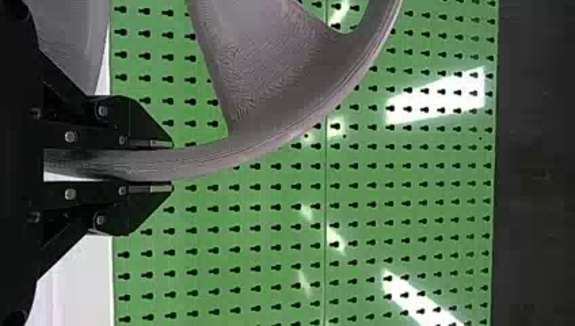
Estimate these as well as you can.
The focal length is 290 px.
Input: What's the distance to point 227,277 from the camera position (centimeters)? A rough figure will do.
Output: Around 69 centimetres.
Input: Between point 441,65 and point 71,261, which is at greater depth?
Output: Point 441,65 is the more distant one.
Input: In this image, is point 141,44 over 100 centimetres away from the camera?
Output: nope
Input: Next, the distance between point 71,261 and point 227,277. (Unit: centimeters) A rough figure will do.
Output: Around 33 centimetres.
